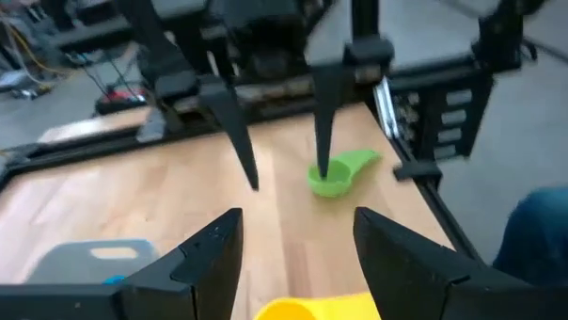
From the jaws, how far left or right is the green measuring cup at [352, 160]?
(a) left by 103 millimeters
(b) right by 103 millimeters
(b) right by 103 millimeters
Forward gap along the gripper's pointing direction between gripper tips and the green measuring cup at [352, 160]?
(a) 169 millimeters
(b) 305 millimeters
(b) 305 millimeters
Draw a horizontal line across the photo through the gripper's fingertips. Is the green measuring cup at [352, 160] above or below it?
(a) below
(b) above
(b) above
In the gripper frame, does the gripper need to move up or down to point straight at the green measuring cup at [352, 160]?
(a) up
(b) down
(b) down
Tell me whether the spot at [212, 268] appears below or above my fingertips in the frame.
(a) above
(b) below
(b) below
